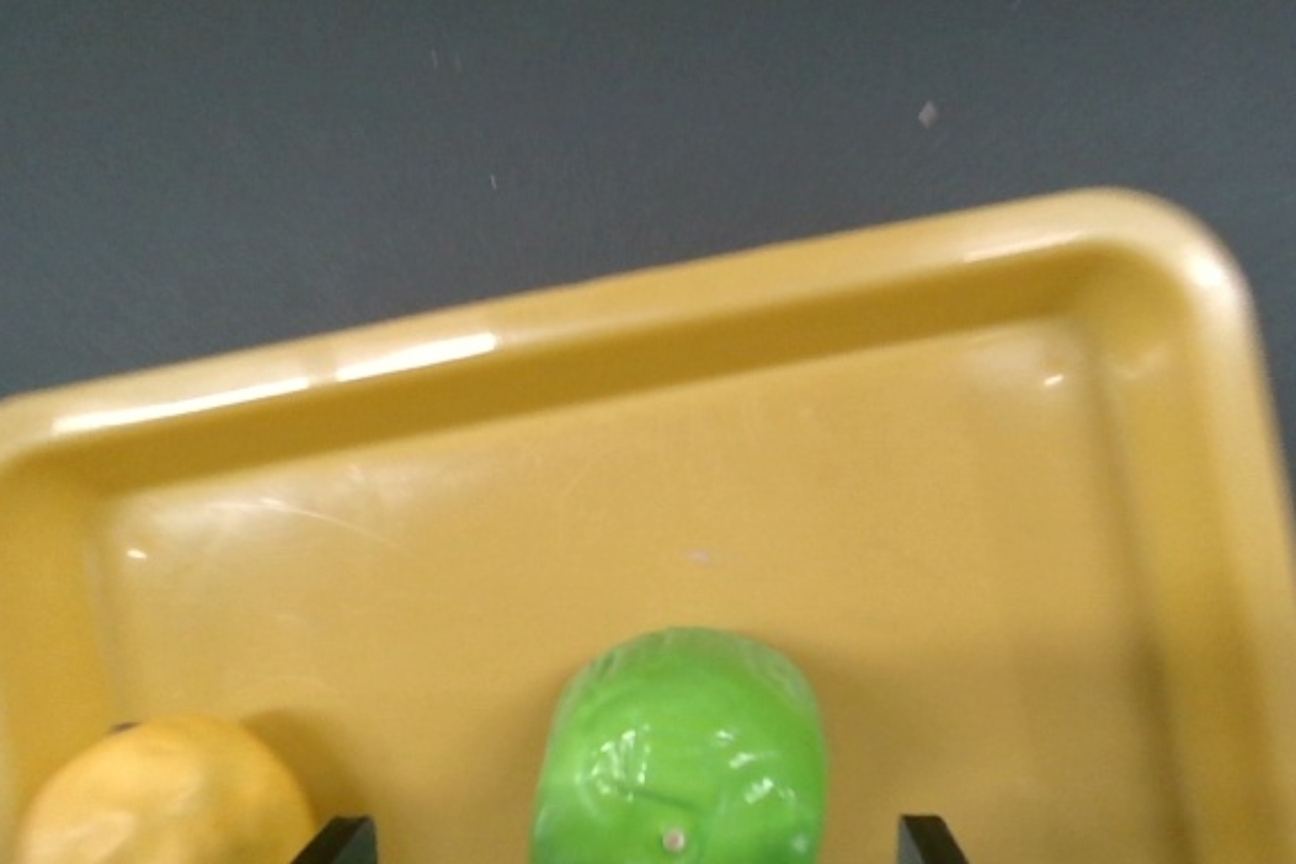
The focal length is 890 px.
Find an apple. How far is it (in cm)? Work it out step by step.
Position in the image: (677, 798)
Opposite edges: (541, 775), (822, 826)
Size in the image = sqrt((822 - 541)**2 + (826 - 775)**2) = 286 px
Physical size ~ 5.8 cm
Depth = focal length * physical size / size in the image = 890 * 5.8 / 286 = 18.0 cm
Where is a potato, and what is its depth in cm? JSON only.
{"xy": [158, 842], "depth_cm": 18.5}
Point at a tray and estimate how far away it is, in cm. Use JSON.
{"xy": [970, 442], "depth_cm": 23.9}
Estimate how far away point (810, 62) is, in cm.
24.1
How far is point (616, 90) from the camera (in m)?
0.242
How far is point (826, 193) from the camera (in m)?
0.241
